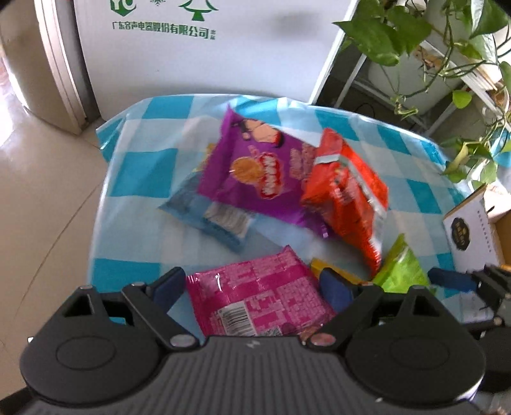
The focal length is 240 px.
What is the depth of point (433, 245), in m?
0.221
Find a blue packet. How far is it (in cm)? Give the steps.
Pixel: (226, 222)
Edges: (179, 189), (248, 229)
Size in the image = √((248 − 179)² + (229 − 189)²) = 80 px
True size ≈ 6.1 cm
Distance = focal length × true size ÷ size in the image = 240 × 6.1 ÷ 80 = 18.3 cm
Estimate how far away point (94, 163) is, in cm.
50.7
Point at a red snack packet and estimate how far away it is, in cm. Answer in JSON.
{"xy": [350, 196], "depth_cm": 15.5}
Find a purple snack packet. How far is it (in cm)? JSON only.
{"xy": [258, 169], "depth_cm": 16.3}
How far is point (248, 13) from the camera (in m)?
0.212
